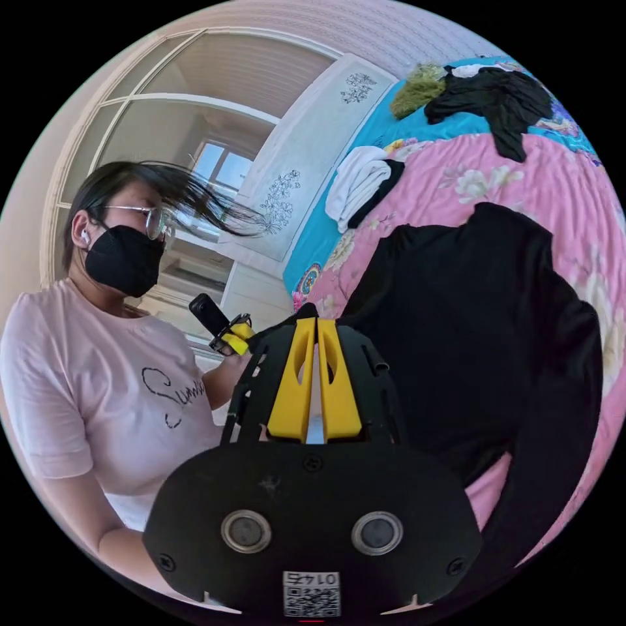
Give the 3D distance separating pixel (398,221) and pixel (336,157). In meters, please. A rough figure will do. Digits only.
0.76
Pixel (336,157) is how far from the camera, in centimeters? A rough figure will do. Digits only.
76
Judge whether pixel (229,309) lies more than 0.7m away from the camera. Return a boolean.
true
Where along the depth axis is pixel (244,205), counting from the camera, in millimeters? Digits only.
830
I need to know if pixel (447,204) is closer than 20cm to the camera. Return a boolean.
false
